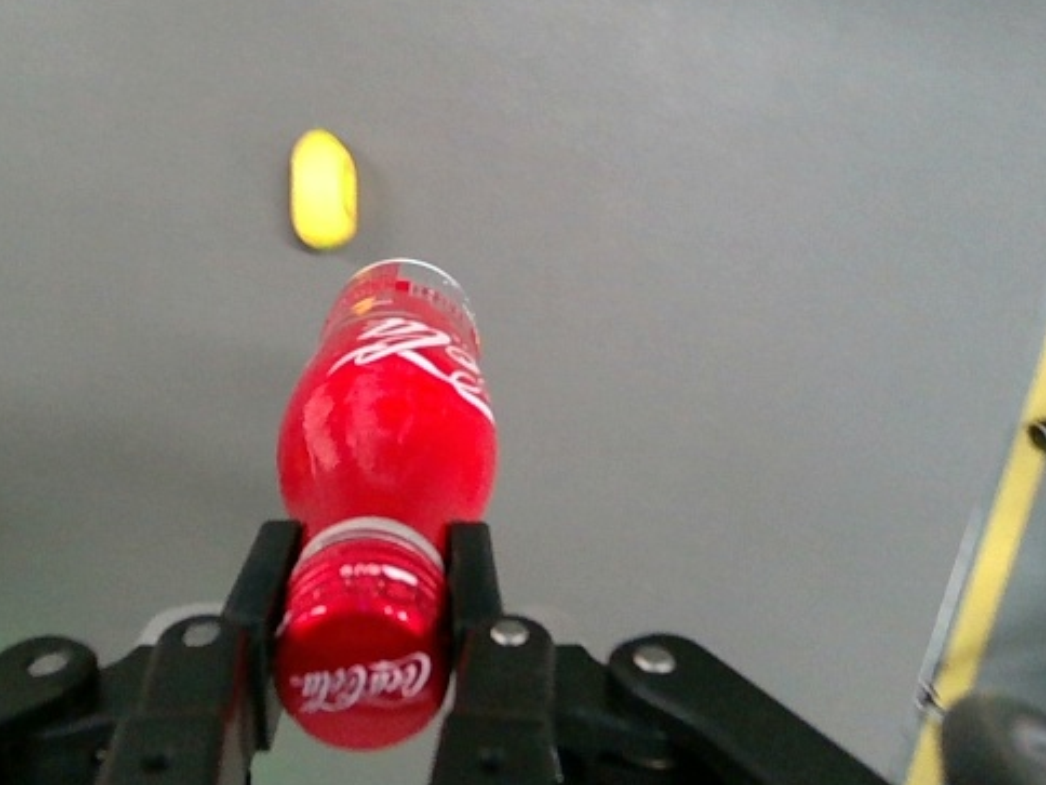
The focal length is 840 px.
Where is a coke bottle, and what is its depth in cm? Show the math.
Position in the image: (390, 440)
Edges: (285, 502), (484, 504)
Size in pixels = √((484 − 285)² + (504 − 502)²) = 199 px
Physical size ≈ 3.9 cm
Depth = focal length × physical size / size in pixels = 840 × 3.9 / 199 = 16.5 cm
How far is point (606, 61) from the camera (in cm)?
62.4
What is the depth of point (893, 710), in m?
0.676
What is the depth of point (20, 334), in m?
0.653
